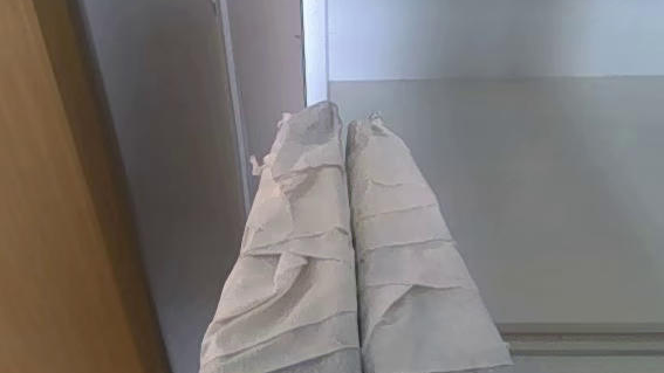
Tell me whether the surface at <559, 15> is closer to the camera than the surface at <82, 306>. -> nope
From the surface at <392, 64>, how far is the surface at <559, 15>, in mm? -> Measured in 3D, the distance from the surface at <392, 64> to the surface at <559, 15> is 246 mm.
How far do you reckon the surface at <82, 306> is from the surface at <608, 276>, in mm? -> The Euclidean distance from the surface at <82, 306> to the surface at <608, 276> measures 637 mm.
